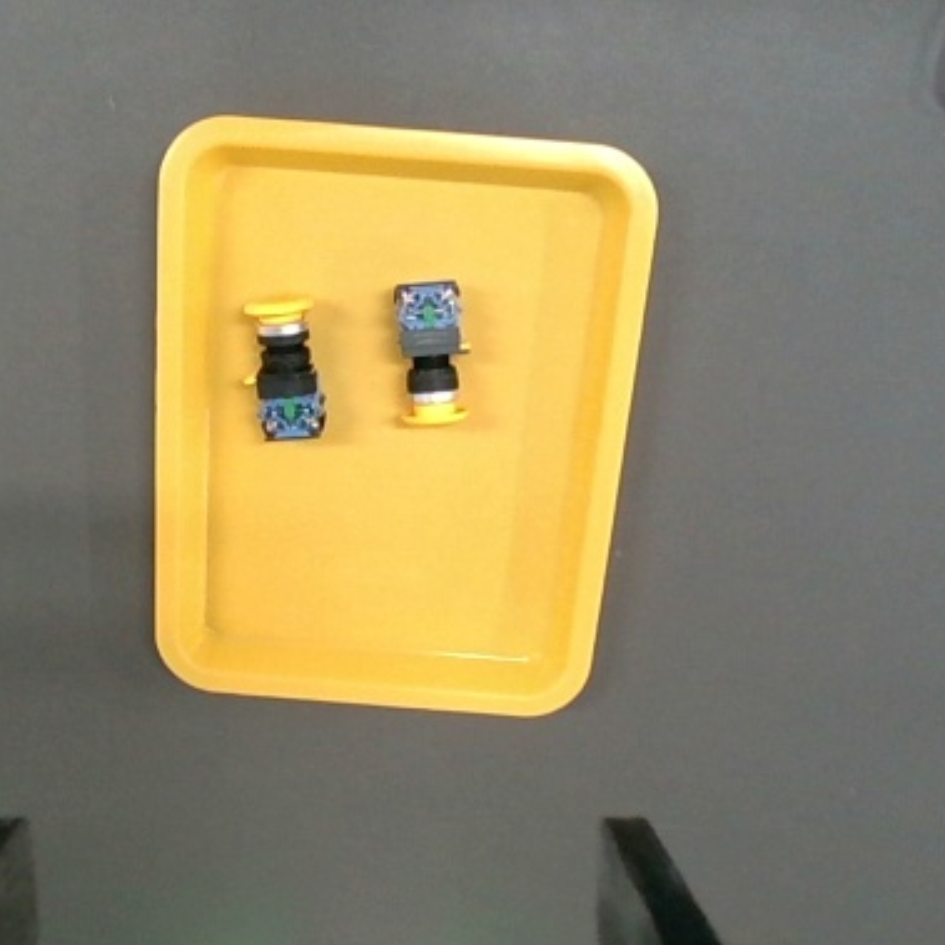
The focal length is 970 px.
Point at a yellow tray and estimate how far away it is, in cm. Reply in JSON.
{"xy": [380, 612], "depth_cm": 60.9}
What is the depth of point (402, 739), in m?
0.635
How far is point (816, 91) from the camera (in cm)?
51.4
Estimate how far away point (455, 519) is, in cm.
58.9
